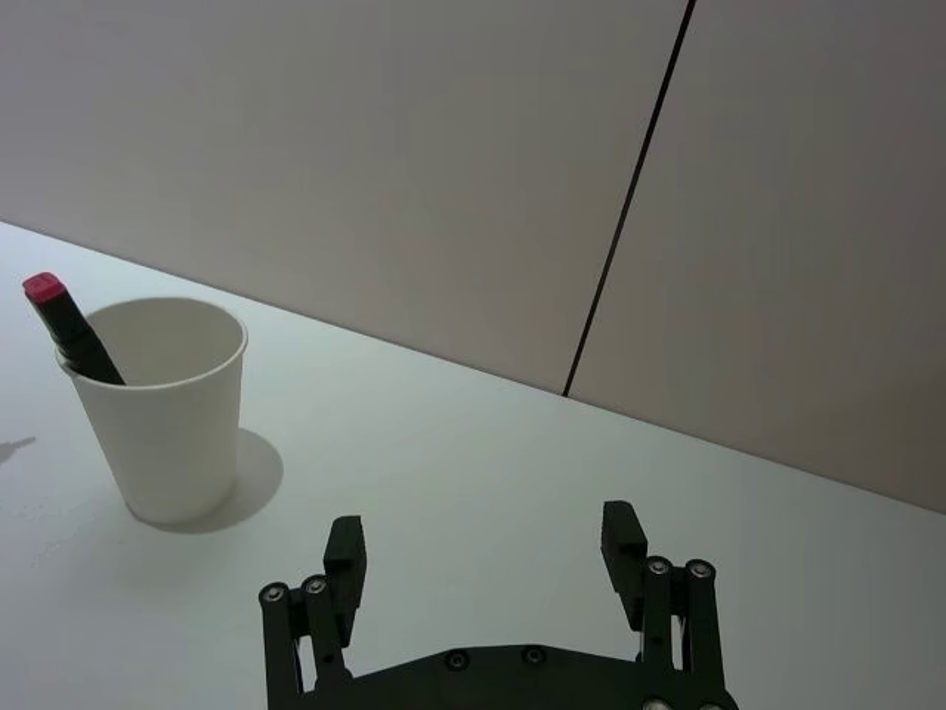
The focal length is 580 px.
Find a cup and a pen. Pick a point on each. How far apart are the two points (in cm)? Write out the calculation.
Cup: pixel (166, 428), depth ≈ 28.8 cm
Pen: pixel (77, 340), depth ≈ 26.1 cm
Gap across the image ≈ 5.0 cm
Depth gap = 28.8 − 26.1 = 2.7 cm
Distance = √(gap across the image² + depth gap²) = √(5.0² + 2.7²) = 5.7 cm
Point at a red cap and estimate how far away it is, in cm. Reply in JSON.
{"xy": [40, 287], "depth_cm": 24.2}
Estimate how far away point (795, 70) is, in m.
0.34
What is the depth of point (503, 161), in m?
0.42
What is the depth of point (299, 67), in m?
0.43
